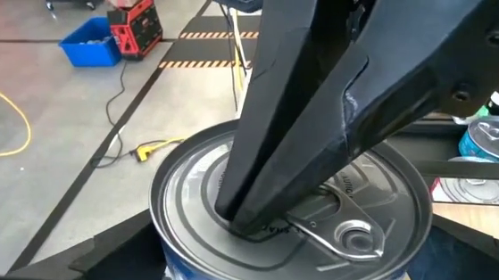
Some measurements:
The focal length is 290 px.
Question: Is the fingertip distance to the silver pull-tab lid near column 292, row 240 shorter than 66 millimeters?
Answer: Yes.

